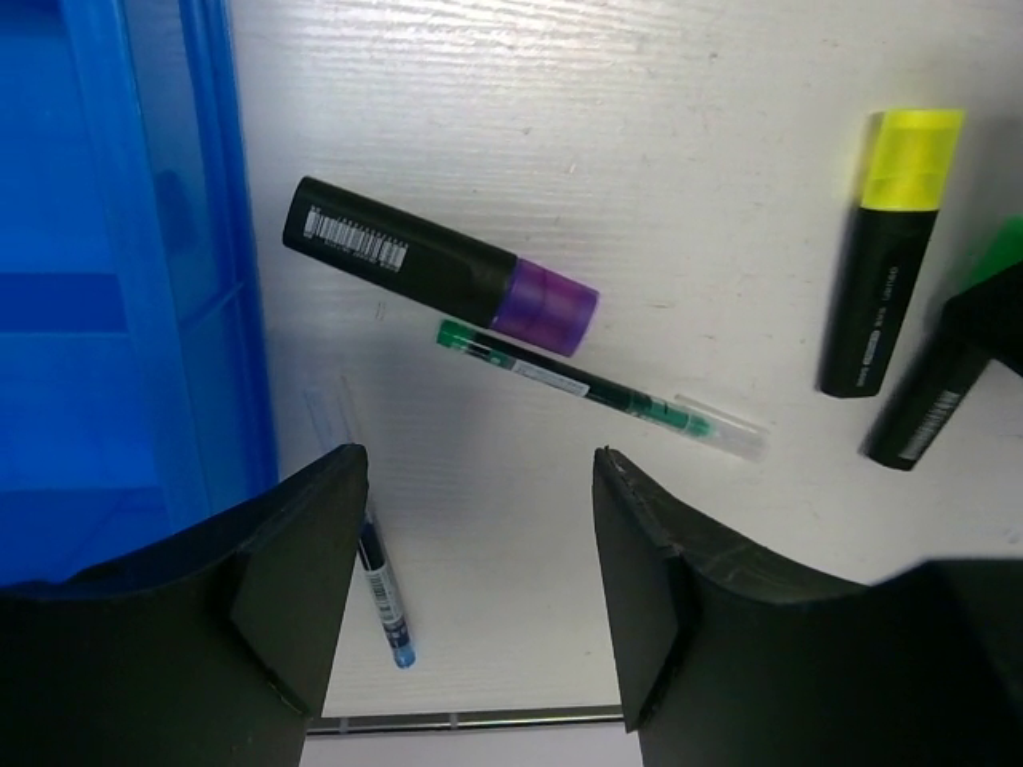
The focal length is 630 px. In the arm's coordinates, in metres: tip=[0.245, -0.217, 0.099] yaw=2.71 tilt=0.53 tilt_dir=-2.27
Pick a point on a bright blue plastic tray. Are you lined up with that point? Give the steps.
Bright blue plastic tray: pixel (186, 387)
Spot straight below the gripper: (450, 351)
Error right in the picture ≈ -0.065 m
Error up in the picture ≈ 0.020 m (measured in the arm's xy plane; from this camera angle, the point appears below the landing spot)
Picture right, in the arm's axes = (cos(yaw), sin(yaw)) = (cos(2.71), sin(2.71)) = (-0.908, 0.418)
Picture up, in the arm's axes = (-sin(yaw), cos(yaw)) = (-0.418, -0.908)
Move = error right × picture right + error up × picture up = -0.065 × (-0.908, 0.418) + 0.020 × (-0.418, -0.908) = (0.051, -0.045) m
New position = tip + move = (0.245, -0.217) + (0.051, -0.045) = (0.296, -0.262) m
Distance to move = √(0.051² + (-0.045)²) = 0.068 m
Lined up (within 0.02 m)? 0.068 ≥ 0.02, so no
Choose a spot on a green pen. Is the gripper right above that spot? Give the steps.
Green pen: pixel (691, 419)
Spot straight below the gripper: (450, 351)
Error right in the picture ≈ 0.094 m
Error up in the picture ≈ -0.032 m
Picture right, in the arm's axes = (cos(yaw), sin(yaw)) = (cos(2.71), sin(2.71)) = (-0.908, 0.418)
Picture up, in the arm's axes = (-sin(yaw), cos(yaw)) = (-0.418, -0.908)
Move = error right × picture right + error up × picture up = 0.094 × (-0.908, 0.418) + (-0.032) × (-0.418, -0.908) = (-0.072, 0.068) m
New position = tip + move = (0.245, -0.217) + (-0.072, 0.068) = (0.173, -0.149) m
Distance to move = √((-0.072)² + 0.068²) = 0.099 m
Lined up (within 0.02 m)? 0.099 ≥ 0.02, so no
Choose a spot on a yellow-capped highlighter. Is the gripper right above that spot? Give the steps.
Yellow-capped highlighter: pixel (915, 143)
Spot straight below the gripper: (450, 351)
Error right in the picture ≈ 0.154 m
Error up in the picture ≈ 0.071 m
Picture right, in the arm's axes = (cos(yaw), sin(yaw)) = (cos(2.71), sin(2.71)) = (-0.908, 0.418)
Picture up, in the arm's axes = (-sin(yaw), cos(yaw)) = (-0.418, -0.908)
Move = error right × picture right + error up × picture up = 0.154 × (-0.908, 0.418) + 0.071 × (-0.418, -0.908) = (-0.170, 0.000) m
New position = tip + move = (0.245, -0.217) + (-0.170, 0.000) = (0.075, -0.217) m
Distance to move = √((-0.170)² + 0.000²) = 0.170 m
Lined up (within 0.02 m)? 0.170 ≥ 0.02, so no
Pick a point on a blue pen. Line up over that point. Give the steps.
Blue pen: pixel (381, 582)
Spot straight below the gripper: (450, 351)
Error right in the picture ≈ -0.032 m
Error up in the picture ≈ -0.100 m
Picture right, in the arm's axes = (cos(yaw), sin(yaw)) = (cos(2.71), sin(2.71)) = (-0.908, 0.418)
Picture up, in the arm's axes = (-sin(yaw), cos(yaw)) = (-0.418, -0.908)
Move = error right × picture right + error up × picture up = -0.032 × (-0.908, 0.418) + (-0.100) × (-0.418, -0.908) = (0.071, 0.077) m
New position = tip + move = (0.245, -0.217) + (0.071, 0.077) = (0.316, -0.140) m
Distance to move = √(0.071² + 0.077²) = 0.105 m
Already lined up (within 0.02 m)? 0.105 ≥ 0.02, so no
